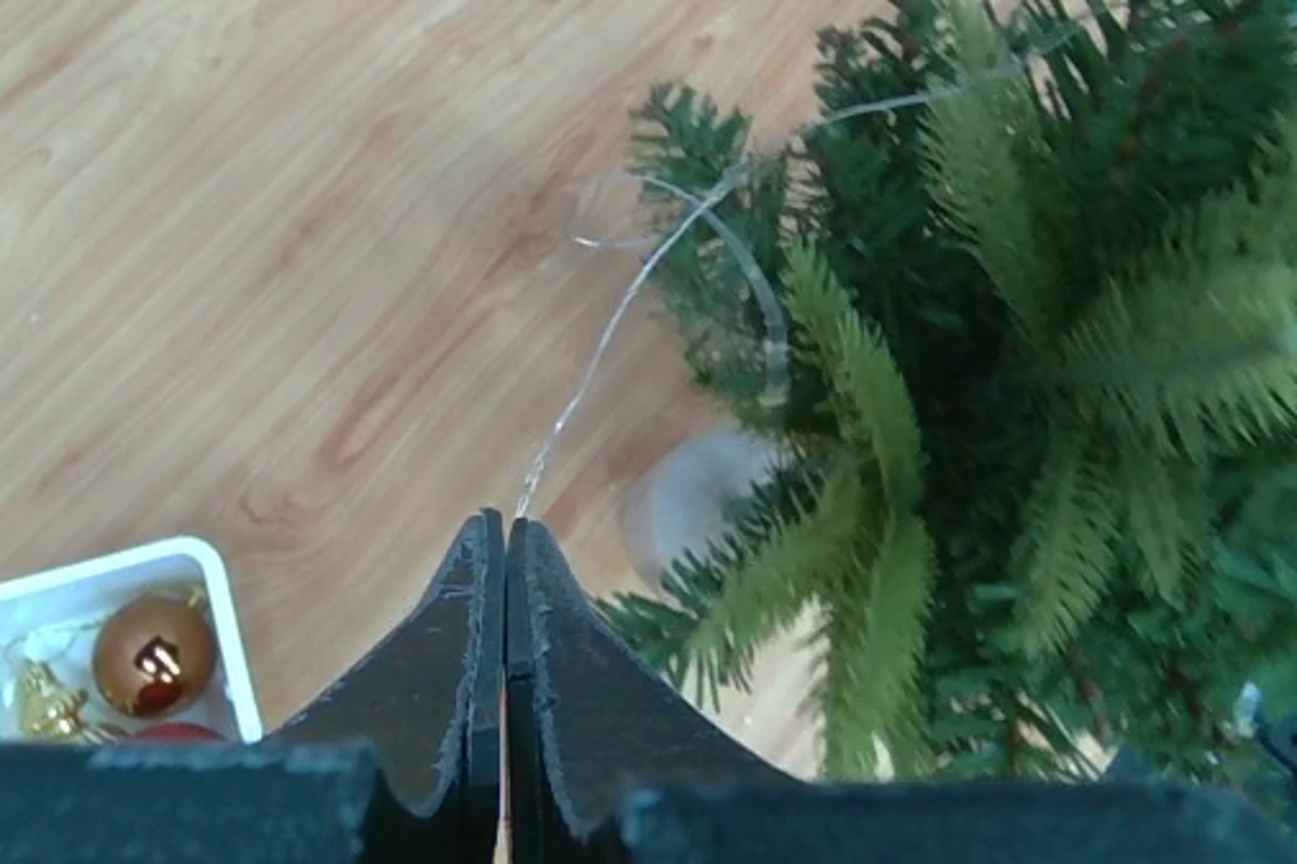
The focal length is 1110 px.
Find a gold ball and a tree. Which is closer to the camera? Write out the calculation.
Gold ball: pixel (152, 644), depth ~ 42.3 cm
Tree: pixel (1170, 478), depth ~ 17.1 cm
Depths: 17.1 < 42.3
Closer to the camera: tree
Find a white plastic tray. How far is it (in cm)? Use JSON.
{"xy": [29, 619], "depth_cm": 42.0}
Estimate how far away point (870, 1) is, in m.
0.591
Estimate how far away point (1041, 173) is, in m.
0.188
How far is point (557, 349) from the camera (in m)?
0.519
